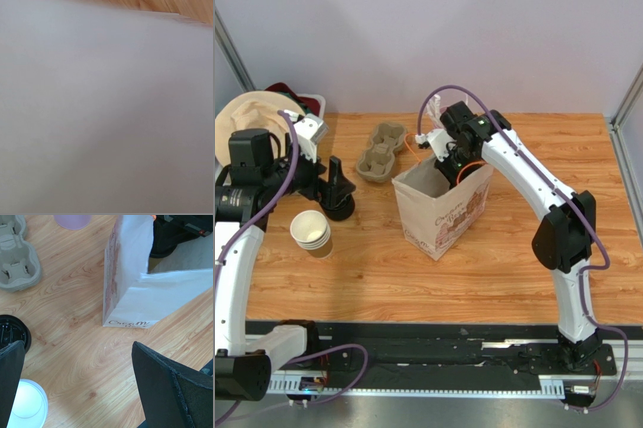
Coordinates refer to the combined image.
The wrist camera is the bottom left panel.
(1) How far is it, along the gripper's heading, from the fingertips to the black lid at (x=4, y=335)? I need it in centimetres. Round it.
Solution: 13cm
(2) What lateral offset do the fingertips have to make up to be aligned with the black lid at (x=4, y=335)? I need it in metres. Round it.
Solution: left by 0.14m
